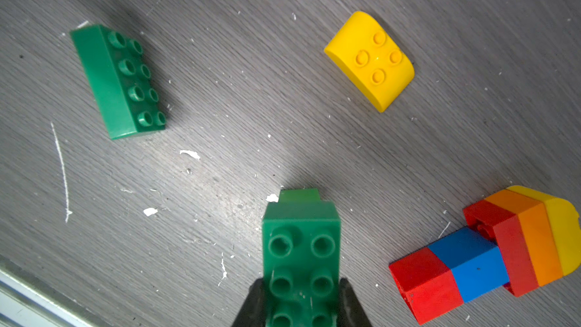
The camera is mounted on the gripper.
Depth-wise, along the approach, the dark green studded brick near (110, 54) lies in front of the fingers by eighty-five millimetres.
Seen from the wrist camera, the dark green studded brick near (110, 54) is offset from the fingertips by one hundred twenty-one millimetres left.
